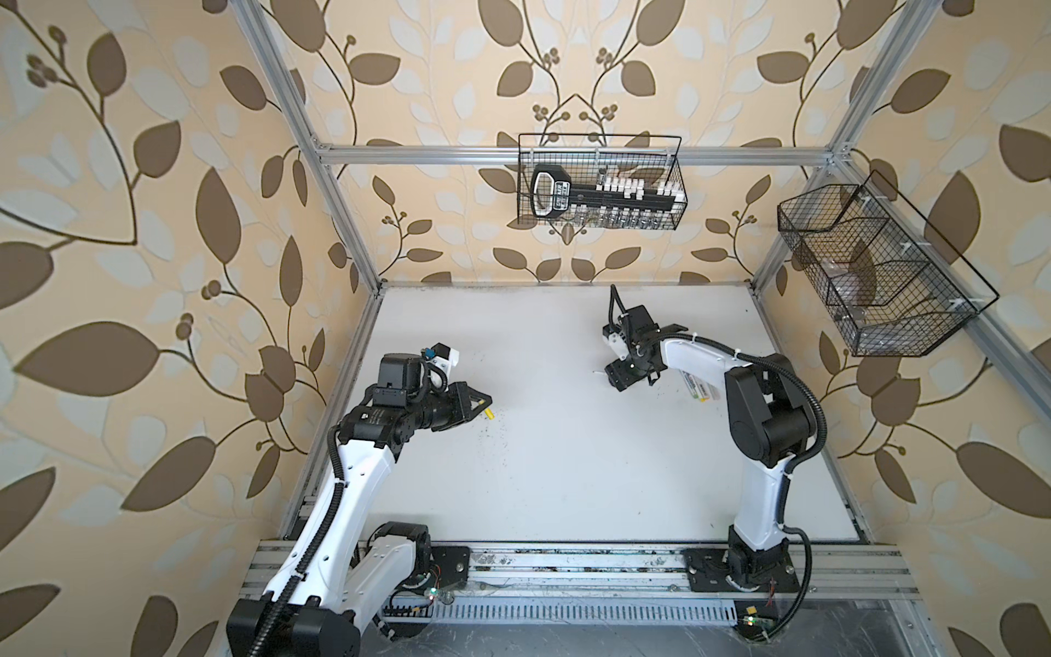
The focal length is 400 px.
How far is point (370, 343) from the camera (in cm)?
112.4
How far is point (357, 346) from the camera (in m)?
1.162
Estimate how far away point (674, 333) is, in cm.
73.2
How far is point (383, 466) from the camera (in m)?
0.515
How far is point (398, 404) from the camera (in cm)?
59.4
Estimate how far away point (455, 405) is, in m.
0.673
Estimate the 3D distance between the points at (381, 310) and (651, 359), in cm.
82.1
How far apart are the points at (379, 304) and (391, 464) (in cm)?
79.0
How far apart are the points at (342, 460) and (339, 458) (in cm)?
0.5
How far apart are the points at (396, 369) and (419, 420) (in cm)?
9.6
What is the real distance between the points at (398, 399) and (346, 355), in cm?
65.1
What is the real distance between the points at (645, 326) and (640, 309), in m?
0.037
